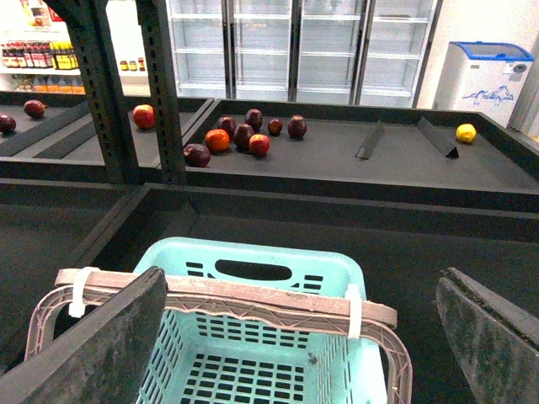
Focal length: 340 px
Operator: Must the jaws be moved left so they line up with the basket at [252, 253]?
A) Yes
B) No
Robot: A)
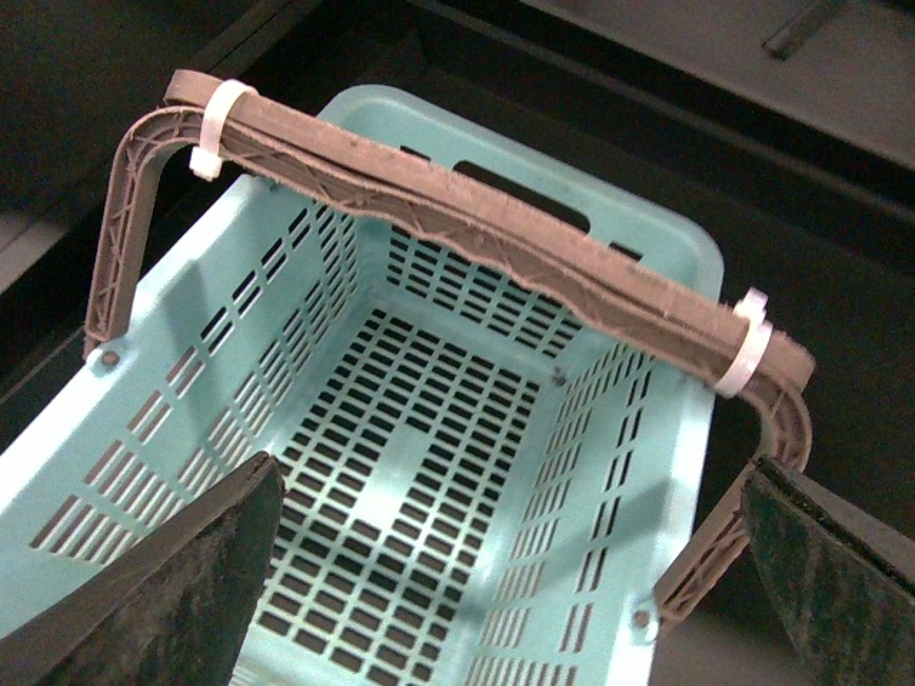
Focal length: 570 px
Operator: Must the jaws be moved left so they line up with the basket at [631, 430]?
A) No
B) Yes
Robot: A)
